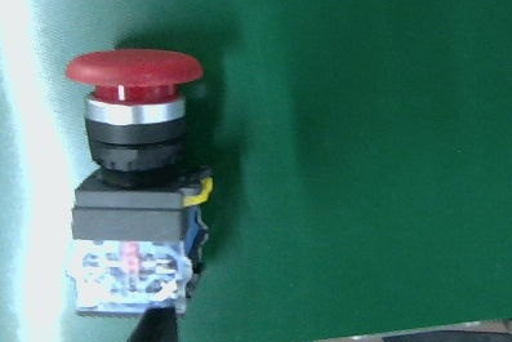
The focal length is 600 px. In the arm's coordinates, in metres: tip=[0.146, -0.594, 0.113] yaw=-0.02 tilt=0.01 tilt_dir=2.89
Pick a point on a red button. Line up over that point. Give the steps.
Red button: pixel (127, 75)
Spot straight below the gripper: (349, 260)
Offset right in the image ≈ -0.063 m
Offset up in the image ≈ 0.067 m
Image right, in the arm's axes = (cos(yaw), sin(yaw)) = (cos(-0.02), sin(-0.02)) = (1.000, -0.020)
Image up, in the arm's axes = (-sin(yaw), cos(yaw)) = (0.020, 1.000)
Move = offset right · image right + offset up · image up = -0.063 · (1.000, -0.020) + 0.067 · (0.020, 1.000) = (-0.062, 0.068) m
Goal = tip + move = (0.146, -0.594) + (-0.062, 0.068) = (0.084, -0.526) m
Length of the move = √((-0.062)² + 0.068²) = 0.092 m
Lined up before the move (within 0.02 m)? 0.092 ≥ 0.02, so no
